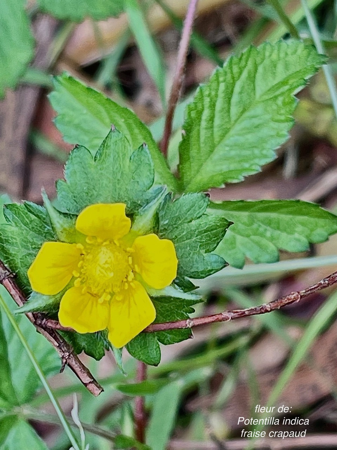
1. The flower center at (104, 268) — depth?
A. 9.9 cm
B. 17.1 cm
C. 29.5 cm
A.
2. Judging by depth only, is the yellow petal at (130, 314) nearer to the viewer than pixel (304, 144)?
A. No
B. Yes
B.
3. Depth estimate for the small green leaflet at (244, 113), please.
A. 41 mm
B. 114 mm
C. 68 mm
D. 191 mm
B.
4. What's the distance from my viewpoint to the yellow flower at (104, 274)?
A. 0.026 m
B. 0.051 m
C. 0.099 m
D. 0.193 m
C.
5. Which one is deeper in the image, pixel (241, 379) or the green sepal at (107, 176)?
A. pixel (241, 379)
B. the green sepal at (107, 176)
A.
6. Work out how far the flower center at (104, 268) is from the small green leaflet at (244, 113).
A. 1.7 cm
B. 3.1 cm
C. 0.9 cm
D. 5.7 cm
B.
